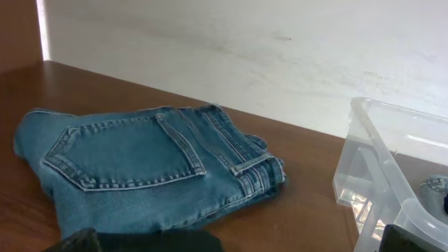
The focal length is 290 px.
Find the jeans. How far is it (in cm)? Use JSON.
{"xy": [148, 170], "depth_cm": 31.1}
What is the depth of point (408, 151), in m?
0.443
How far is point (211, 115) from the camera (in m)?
0.467
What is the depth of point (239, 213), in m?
0.359
